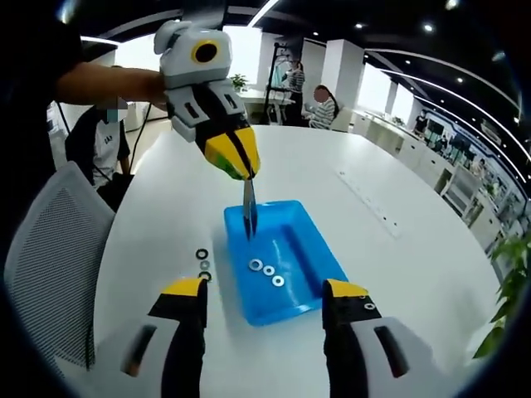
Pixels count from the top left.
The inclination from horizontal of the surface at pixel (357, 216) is 0 deg.
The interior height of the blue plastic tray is 5.0 centimetres.
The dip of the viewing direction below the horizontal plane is 38 deg.
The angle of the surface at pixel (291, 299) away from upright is 89 deg.
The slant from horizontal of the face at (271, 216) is 81 deg.
